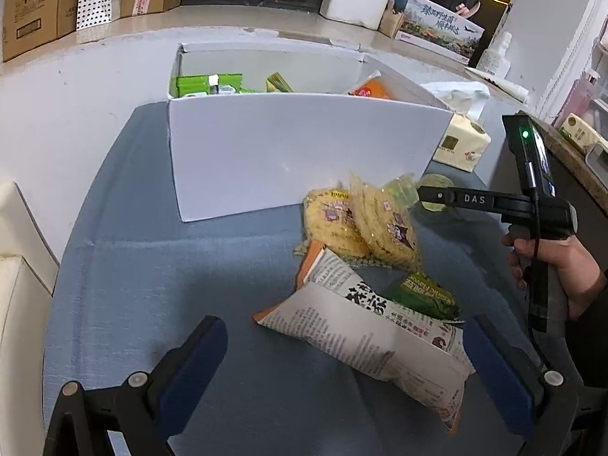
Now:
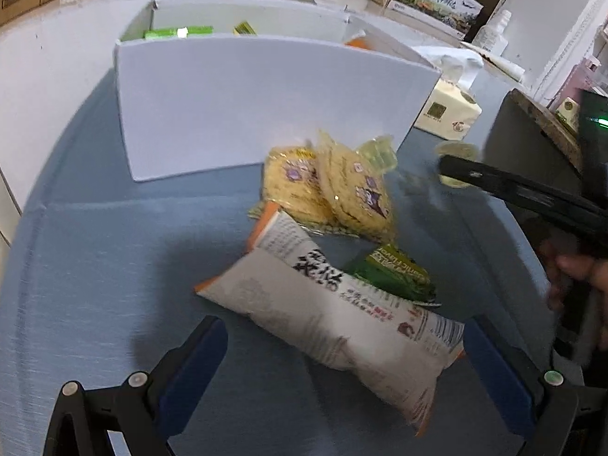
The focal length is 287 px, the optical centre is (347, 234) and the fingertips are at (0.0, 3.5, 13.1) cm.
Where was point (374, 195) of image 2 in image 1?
[402, 229]
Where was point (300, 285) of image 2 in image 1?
[352, 312]
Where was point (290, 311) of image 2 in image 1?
[345, 334]
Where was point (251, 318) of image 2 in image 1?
[308, 341]
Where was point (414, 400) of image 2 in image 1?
[447, 400]
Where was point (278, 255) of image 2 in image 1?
[330, 288]
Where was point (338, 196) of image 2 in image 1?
[373, 234]
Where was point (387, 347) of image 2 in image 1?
[424, 358]
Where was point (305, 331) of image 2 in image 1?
[358, 349]
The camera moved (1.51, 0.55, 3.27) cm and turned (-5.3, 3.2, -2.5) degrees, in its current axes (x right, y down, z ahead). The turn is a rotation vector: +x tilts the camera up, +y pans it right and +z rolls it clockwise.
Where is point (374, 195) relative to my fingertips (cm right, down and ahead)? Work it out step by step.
Same point in image 1: (402, 229)
Lens distortion: small
Corrected for the turn = (402, 229) rotated by (5.3, -3.2, 2.5) degrees = (387, 205)
Shift in x = 387 - 374 = 13 px
Pixels from centre = 387 - 347 = 40 px
Depth = (focal length * move right - pixels from centre * move ahead) / shift = (287 * 1.51 - 40 * 3.27) / 13 = (433.37 - 130.8) / 13 = 302.57 / 13 = 23.3 cm
Right of the camera = (x - centre x) * depth / focal length = (374 - 347) * 23.3 / 287 = 2.2 cm
Down from the camera = (y - centre y) * depth / focal length = (195 - 234) * 23.3 / 287 = -3.2 cm
From the fingertips = (right, down, depth) - fingertips = (2.2, -3.2, 23.3) - (0.0, 3.5, 13.1) = (2.2, -6.7, 10.2) cm
Between the fingers? no
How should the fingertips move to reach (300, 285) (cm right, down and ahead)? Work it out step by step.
Same point in image 1: (352, 312)
Lens distortion: small
Corrected for the turn = (352, 312) rotated by (5.3, -3.2, 2.5) degrees = (333, 284)
Shift in x = 333 - 300 = 33 px
Pixels from centre = 333 - 347 = -14 px
Depth = (focal length * move right - pixels from centre * move ahead) / shift = (287 * 1.51 - (-14) * 3.27) / 33 = (433.37 - (-45.78)) / 33 = 479.15 / 33 = 14.5 cm
Right of the camera = (x - centre x) * depth / focal length = (300 - 347) * 14.5 / 287 = -2.4 cm
Down from the camera = (y - centre y) * depth / focal length = (285 - 234) * 14.5 / 287 = 2.6 cm
From the fingertips = (right, down, depth) - fingertips = (-2.4, 2.6, 14.5) - (0.0, 3.5, 13.1) = (-2.4, -0.9, 1.4) cm
Between the fingers? no
